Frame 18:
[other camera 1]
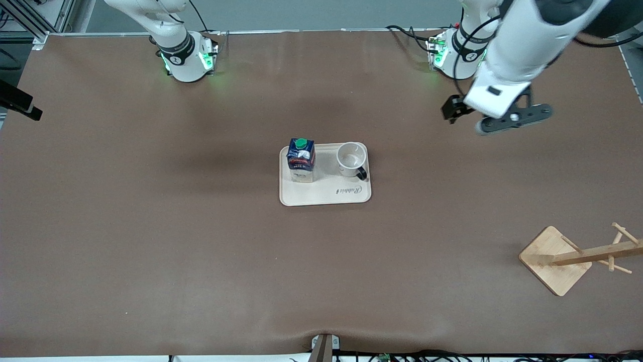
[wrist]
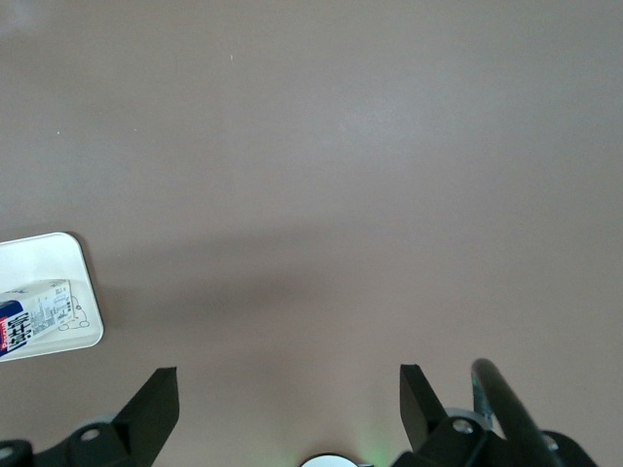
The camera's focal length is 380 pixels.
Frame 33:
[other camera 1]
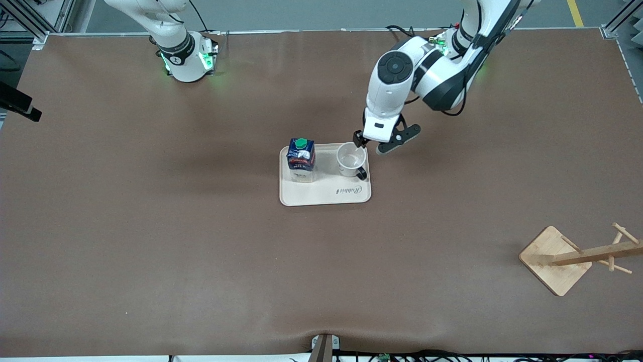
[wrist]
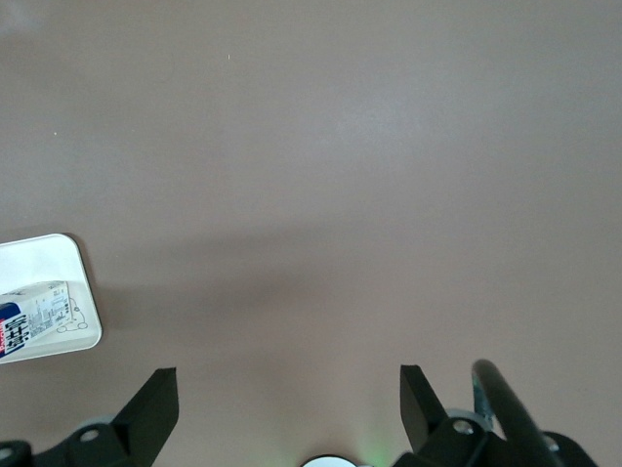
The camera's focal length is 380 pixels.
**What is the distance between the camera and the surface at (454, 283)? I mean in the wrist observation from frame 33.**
26.3 inches

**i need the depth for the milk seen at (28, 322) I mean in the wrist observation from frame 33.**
23.2 inches

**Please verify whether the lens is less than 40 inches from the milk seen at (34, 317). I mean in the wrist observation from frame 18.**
yep

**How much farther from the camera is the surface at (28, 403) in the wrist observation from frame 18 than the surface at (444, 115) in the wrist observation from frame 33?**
4.3 inches

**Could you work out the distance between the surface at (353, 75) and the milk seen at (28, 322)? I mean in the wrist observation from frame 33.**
25.5 inches

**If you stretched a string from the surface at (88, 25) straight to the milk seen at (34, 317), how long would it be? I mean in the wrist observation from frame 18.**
18.9 inches

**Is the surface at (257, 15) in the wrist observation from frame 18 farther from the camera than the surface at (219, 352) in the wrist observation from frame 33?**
nope

